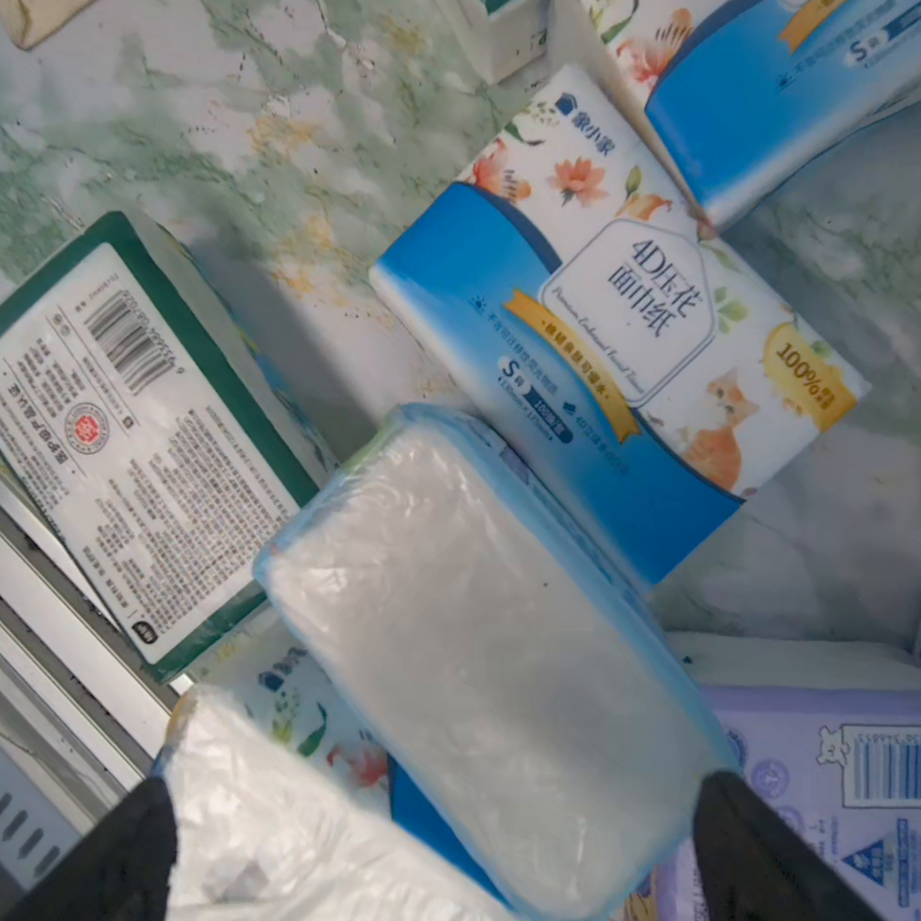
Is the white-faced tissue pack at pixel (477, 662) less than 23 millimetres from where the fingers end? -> no
